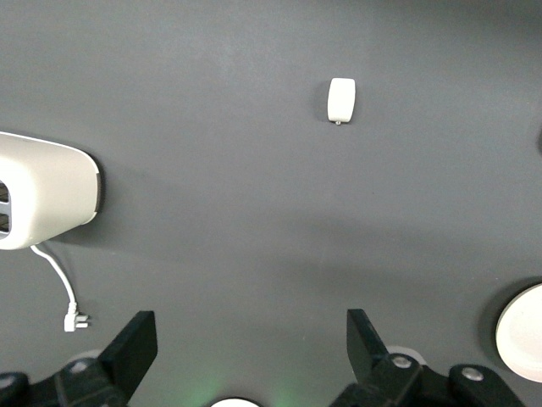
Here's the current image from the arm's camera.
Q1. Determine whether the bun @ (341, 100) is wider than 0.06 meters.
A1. no

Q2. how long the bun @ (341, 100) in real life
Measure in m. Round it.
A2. 0.07 meters

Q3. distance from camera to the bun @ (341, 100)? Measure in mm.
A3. 480 millimeters

